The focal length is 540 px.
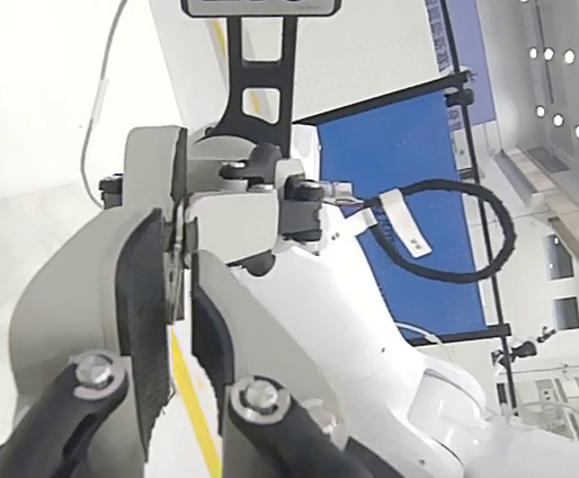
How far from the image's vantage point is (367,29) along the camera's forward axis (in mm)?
3033

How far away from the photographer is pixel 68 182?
1.460 ft

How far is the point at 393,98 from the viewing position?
3.15 m

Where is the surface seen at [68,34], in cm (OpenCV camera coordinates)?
(-20.1, -18.8, 47.3)

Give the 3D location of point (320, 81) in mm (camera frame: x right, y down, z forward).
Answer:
(170, -894, 3187)

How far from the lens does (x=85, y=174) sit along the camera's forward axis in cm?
47.0

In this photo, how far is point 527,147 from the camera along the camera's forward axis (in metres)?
8.09

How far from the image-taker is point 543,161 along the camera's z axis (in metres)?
7.83

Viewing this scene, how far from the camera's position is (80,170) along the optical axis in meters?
0.46

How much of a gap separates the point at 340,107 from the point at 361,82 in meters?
0.17

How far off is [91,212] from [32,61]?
13.7 centimetres

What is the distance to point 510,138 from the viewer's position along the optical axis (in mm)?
8070

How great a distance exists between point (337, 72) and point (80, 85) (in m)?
2.82

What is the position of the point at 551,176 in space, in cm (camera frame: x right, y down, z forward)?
(338.9, -80.7, 766.1)

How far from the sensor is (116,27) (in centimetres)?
57.0
